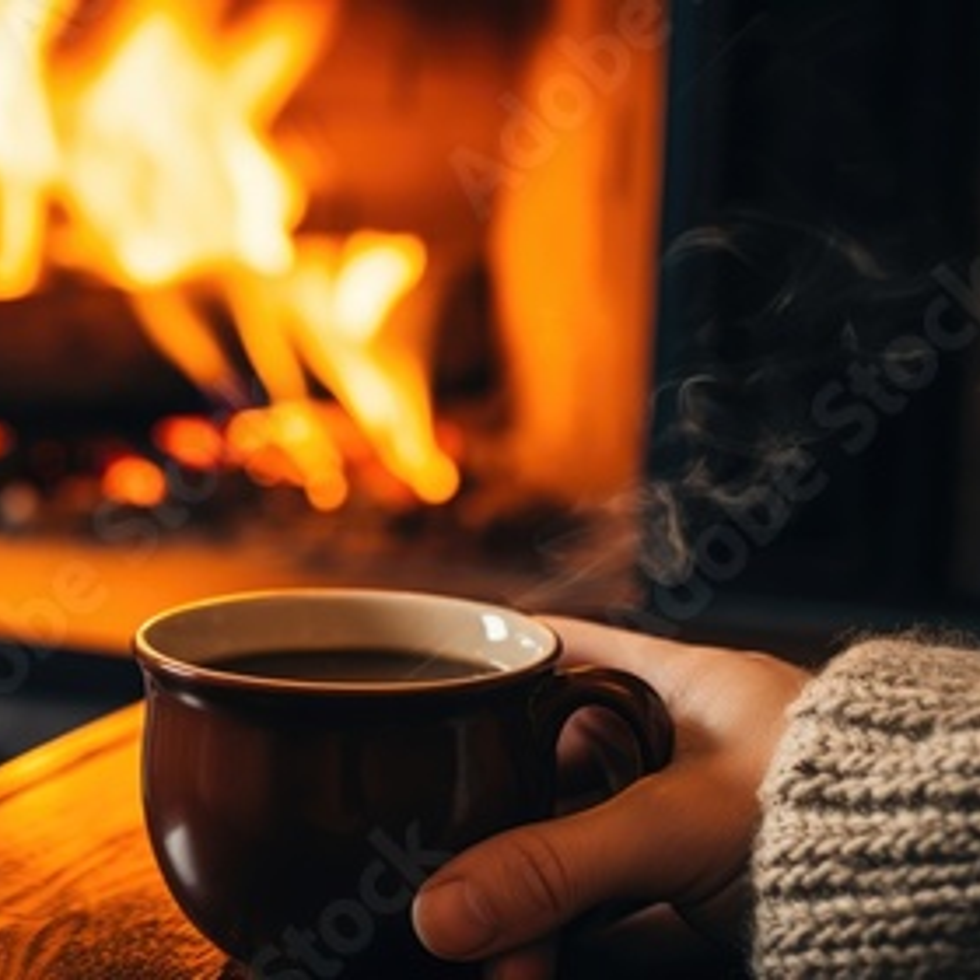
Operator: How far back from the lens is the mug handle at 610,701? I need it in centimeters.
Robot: 63.3 cm
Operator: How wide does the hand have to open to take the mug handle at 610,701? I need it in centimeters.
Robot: 3.1 cm
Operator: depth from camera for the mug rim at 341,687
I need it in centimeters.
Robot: 60.4 cm
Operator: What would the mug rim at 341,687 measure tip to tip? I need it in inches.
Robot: 3.9 in
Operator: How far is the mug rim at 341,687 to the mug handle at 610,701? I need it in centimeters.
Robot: 7.0 cm
